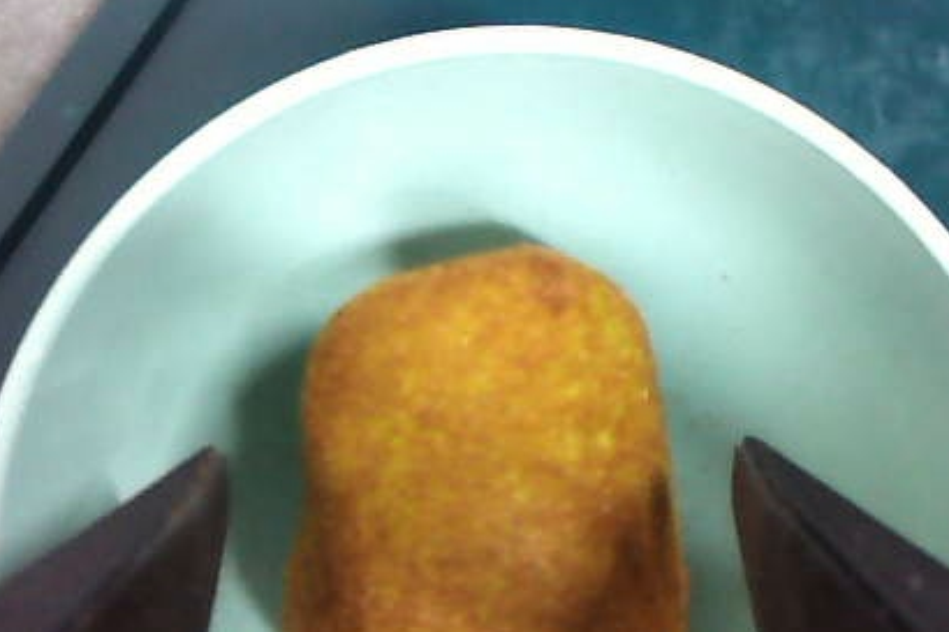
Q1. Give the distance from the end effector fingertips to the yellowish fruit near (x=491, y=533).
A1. Estimated at 0.8 centimetres.

